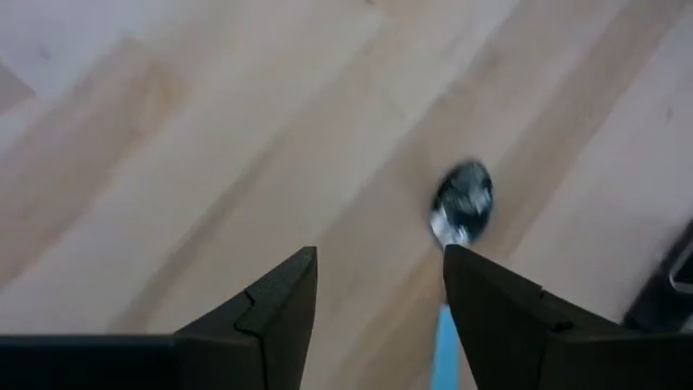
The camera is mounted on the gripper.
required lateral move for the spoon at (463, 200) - Right.
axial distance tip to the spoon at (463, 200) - 5.7 cm.
